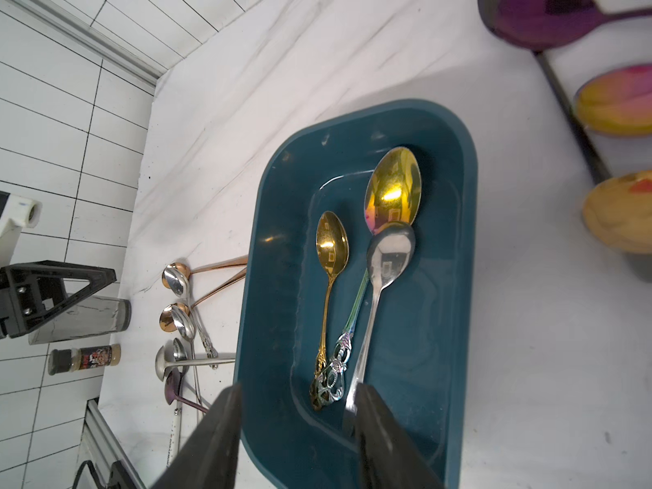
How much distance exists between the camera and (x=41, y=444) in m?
0.495

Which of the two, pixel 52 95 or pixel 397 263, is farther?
pixel 52 95

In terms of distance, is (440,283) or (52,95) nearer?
(440,283)

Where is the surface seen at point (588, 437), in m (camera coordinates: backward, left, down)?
(-0.159, -0.136, 0.094)

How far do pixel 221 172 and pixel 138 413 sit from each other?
15.84 inches

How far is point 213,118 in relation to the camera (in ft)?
1.407

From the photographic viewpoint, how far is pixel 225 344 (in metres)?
0.334

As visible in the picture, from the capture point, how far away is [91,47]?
529 millimetres

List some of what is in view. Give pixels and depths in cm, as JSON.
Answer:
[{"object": "spice jar", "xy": [87, 358], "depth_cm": 46.0}]

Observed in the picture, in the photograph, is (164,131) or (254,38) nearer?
(254,38)

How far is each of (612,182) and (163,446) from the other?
538 millimetres

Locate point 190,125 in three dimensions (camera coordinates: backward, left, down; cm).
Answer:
(-47.3, 24.9, -20.3)

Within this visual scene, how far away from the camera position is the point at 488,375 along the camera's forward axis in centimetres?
18.5

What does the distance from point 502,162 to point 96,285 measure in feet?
1.303

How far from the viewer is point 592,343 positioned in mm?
164

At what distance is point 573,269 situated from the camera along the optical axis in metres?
0.172

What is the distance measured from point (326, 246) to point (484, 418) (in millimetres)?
152

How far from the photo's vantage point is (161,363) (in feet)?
1.257
